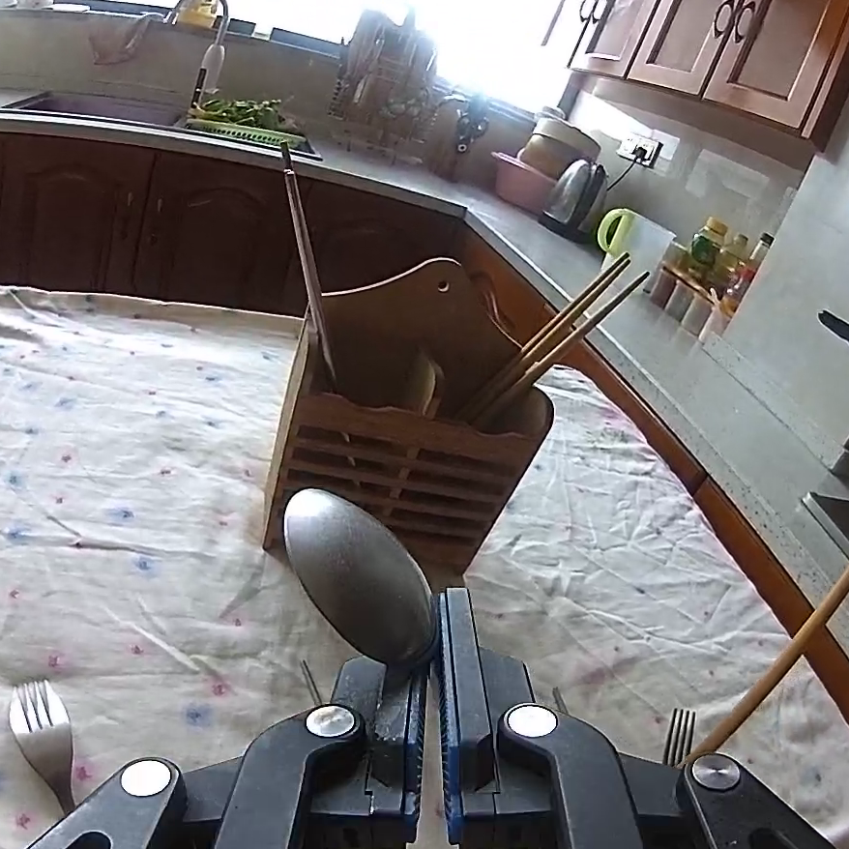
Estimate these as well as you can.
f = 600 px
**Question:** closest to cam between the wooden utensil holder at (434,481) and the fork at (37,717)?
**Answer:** the fork

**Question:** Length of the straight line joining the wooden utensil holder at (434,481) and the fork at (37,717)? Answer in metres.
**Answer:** 0.254 metres

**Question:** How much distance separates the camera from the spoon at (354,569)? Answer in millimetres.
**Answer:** 96 millimetres

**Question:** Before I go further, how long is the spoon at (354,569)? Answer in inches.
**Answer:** 1.5 inches

